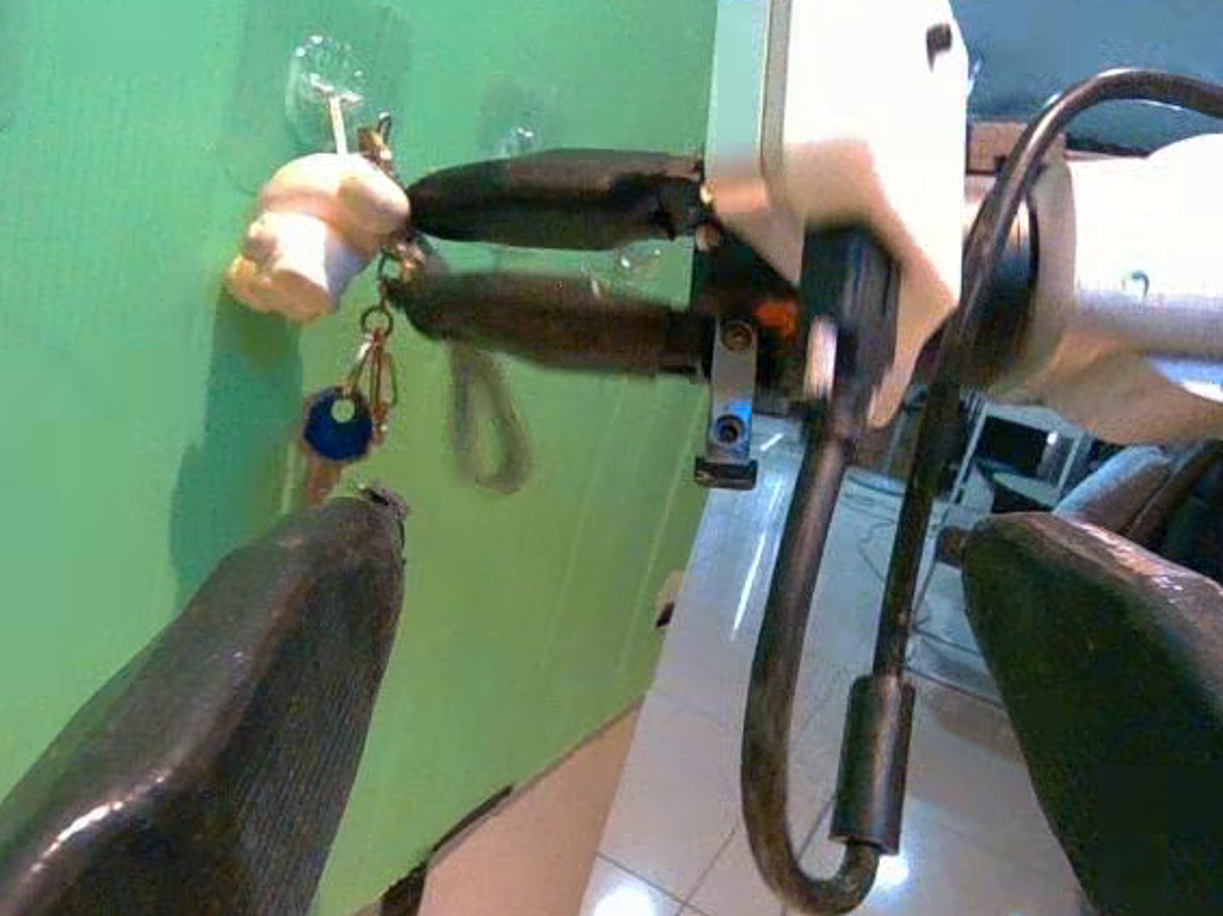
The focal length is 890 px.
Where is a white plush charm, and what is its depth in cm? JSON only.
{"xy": [333, 210], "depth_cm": 19.9}
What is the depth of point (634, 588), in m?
0.562
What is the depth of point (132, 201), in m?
0.195
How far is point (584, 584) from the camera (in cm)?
49.0
